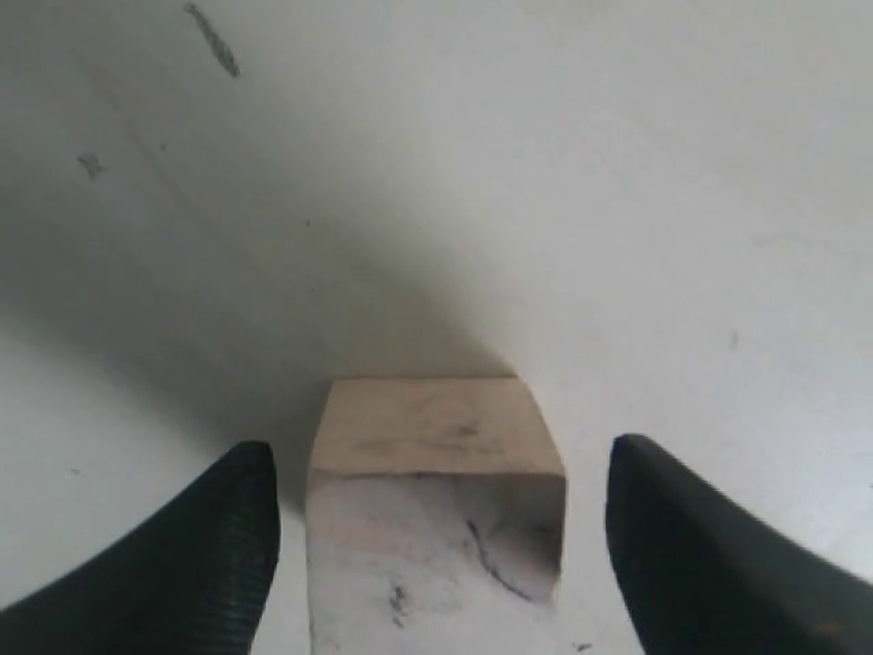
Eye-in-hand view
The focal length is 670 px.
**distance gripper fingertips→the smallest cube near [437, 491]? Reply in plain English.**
Straight-line range from the fingertips to the smallest cube near [437, 491]: 1.8 centimeters.

